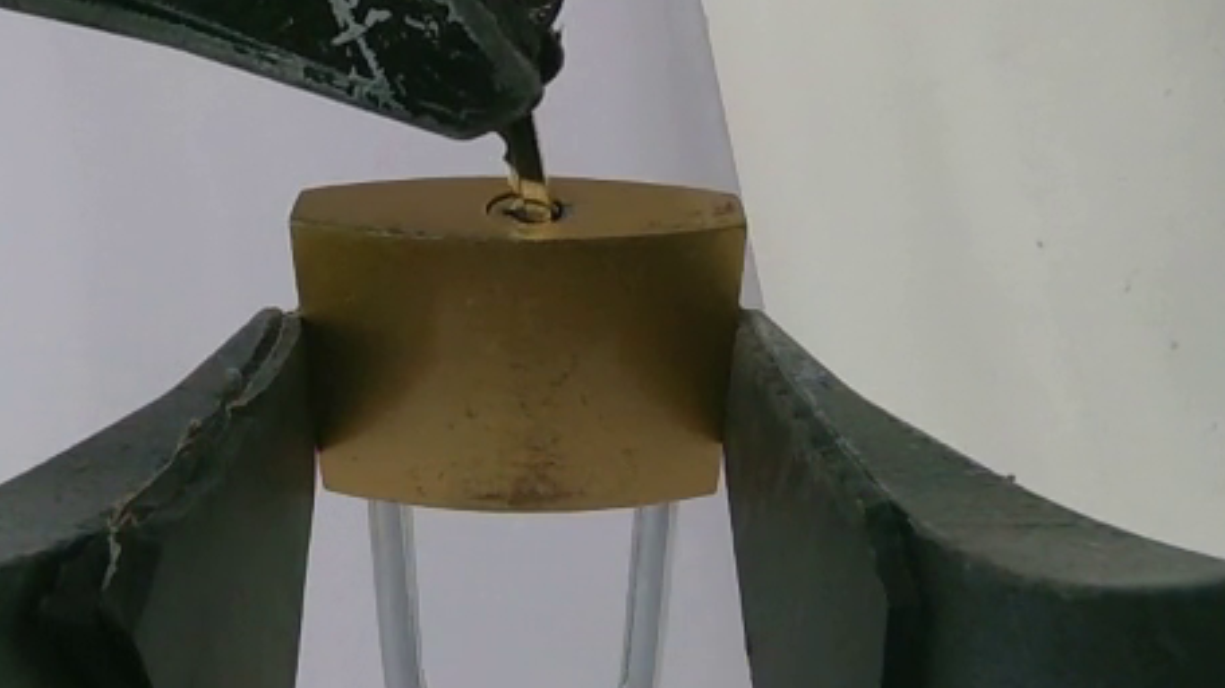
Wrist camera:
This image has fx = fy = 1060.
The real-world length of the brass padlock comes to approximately 2.1 inches.
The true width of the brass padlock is 1.4 inches.
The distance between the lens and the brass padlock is 4.8 inches.
